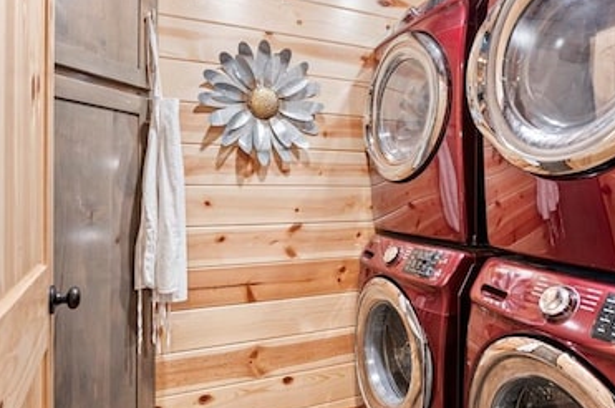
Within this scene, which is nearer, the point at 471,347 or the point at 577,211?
the point at 577,211

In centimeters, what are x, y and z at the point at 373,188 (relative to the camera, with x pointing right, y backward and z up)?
(32, -206, 8)

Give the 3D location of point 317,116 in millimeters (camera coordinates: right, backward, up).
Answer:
(58, -2063, 413)

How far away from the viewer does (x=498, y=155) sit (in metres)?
1.21

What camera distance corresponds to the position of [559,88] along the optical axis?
1.05m

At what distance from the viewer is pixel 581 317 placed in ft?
2.97

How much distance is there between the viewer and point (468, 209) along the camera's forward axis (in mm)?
1410

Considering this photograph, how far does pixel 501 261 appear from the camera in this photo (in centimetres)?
121

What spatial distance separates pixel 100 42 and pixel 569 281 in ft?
4.91

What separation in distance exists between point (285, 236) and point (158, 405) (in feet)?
2.73

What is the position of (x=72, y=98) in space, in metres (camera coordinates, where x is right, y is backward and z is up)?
(-0.66, -1.34, 0.31)

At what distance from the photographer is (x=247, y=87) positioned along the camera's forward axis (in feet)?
6.26

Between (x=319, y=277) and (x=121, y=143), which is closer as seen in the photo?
(x=121, y=143)

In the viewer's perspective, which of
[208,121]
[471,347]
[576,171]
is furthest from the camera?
[208,121]

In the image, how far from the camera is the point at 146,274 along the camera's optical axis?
1553mm

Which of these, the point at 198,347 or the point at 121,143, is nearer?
the point at 121,143

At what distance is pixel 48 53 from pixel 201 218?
1.00 metres

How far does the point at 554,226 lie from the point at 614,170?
0.70 ft

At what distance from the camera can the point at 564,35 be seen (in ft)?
3.41

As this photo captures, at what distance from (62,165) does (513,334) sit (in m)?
1.30

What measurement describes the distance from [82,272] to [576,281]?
1.36 m

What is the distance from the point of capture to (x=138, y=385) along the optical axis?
1629mm

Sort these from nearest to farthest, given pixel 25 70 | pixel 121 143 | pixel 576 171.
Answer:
1. pixel 25 70
2. pixel 576 171
3. pixel 121 143
